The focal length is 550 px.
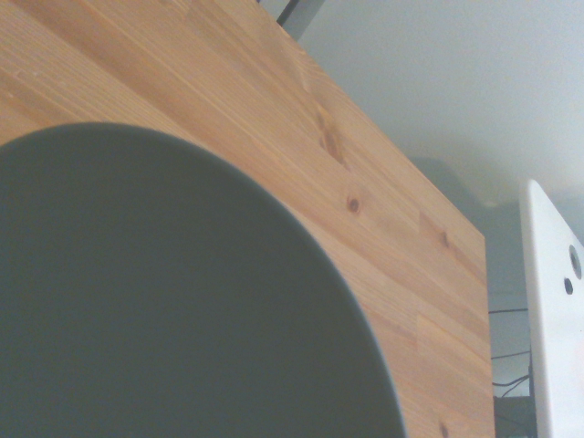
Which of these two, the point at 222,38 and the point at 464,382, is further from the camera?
the point at 464,382

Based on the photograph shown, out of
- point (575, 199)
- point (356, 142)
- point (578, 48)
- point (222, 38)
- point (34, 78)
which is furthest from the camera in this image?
point (575, 199)

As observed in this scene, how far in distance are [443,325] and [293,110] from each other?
0.295m

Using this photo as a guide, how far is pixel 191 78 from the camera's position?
40.2 cm

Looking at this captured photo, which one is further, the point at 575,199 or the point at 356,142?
the point at 575,199

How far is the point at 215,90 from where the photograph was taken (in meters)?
0.419

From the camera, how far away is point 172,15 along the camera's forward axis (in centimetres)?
40.3

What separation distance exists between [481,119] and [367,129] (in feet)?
1.473

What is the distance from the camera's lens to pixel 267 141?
0.453 m

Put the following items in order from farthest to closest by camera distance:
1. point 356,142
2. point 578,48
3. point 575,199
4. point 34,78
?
point 575,199, point 578,48, point 356,142, point 34,78

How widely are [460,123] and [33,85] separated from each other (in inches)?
31.59

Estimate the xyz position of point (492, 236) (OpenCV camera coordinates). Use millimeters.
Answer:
(449, 25, 1229)

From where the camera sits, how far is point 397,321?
540 mm

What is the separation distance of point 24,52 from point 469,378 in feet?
1.792

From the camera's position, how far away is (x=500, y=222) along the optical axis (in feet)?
3.880

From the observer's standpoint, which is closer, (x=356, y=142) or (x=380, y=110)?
(x=356, y=142)

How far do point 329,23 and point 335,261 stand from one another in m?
0.490

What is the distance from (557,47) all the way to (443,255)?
399mm

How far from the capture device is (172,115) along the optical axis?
379mm

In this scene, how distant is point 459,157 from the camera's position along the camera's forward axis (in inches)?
40.94

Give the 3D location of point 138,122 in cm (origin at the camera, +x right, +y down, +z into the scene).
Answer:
(-9.6, -6.6, 35.3)

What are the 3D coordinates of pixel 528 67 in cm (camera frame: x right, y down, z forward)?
(36.7, -24.3, 85.4)

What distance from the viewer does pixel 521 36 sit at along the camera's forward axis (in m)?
0.813
